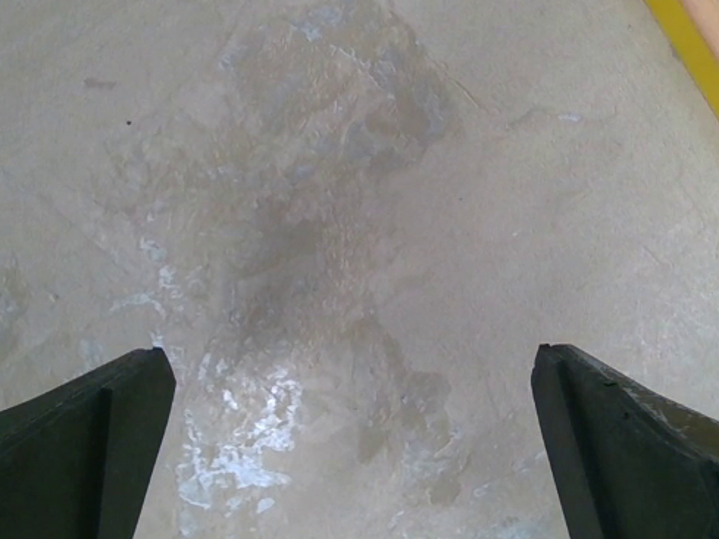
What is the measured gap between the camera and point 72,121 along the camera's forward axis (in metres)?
0.257

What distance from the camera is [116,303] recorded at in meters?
0.261

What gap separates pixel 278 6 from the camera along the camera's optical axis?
0.255m

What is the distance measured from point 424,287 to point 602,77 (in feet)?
0.377

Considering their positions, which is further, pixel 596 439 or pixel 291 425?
pixel 291 425

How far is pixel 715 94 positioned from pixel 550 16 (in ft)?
0.250

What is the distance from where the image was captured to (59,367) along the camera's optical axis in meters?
0.262

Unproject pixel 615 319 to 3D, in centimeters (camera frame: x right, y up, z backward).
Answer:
(10.8, -2.1, -26.2)

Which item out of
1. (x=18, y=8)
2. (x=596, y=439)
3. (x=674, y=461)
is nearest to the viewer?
(x=674, y=461)

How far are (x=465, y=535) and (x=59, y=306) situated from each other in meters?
0.192

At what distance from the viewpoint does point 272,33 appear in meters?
0.256

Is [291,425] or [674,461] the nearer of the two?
[674,461]

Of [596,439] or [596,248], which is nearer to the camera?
[596,439]

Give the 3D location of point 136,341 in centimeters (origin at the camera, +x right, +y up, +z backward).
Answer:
(-9.1, -2.9, -26.1)

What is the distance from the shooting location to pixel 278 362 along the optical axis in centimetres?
26.2

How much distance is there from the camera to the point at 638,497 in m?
0.097

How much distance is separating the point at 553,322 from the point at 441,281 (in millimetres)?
50

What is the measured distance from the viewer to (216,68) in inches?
10.09

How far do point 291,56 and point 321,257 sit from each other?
0.272ft

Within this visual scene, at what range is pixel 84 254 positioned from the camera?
0.852 ft

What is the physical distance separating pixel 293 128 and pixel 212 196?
0.140ft

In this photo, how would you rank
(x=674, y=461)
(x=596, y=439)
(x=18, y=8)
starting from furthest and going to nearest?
(x=18, y=8) > (x=596, y=439) > (x=674, y=461)

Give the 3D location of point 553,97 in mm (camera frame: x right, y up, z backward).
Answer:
(81, 71, -257)
